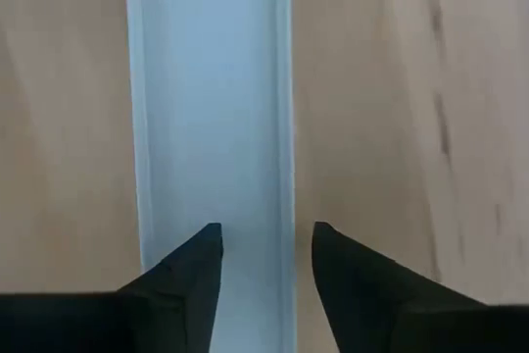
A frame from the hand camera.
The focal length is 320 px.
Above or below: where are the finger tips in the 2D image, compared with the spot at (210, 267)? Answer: above
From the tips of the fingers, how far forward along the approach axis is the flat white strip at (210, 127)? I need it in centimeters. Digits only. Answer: 1.6
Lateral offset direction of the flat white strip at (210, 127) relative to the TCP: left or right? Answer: left
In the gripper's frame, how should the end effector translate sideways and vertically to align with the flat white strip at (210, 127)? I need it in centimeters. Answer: 1.9 to the left, then 3.3 up
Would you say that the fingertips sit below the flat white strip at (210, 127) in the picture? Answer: yes
